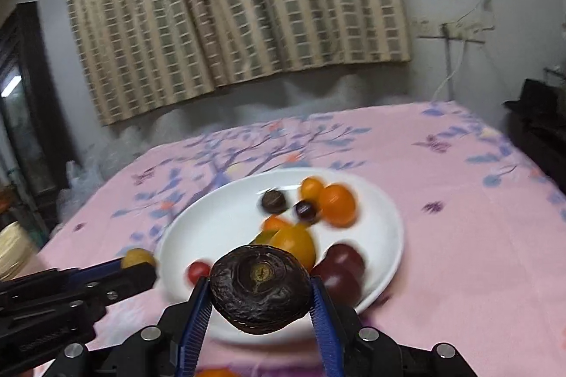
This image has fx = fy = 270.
1. Suppose a depth sensor's output is colored so far things are bright and near things are dark. Which of the red tomato at (199, 269) or the dark fruit at (260, 285) shows up darker?
(A) the dark fruit (B) the red tomato
(A)
2. After exchanging the positions of the dark fruit at (260, 285) and the red tomato at (199, 269), would the camera see the red tomato at (199, 269) as the nearer of the two?
(A) no (B) yes
(B)
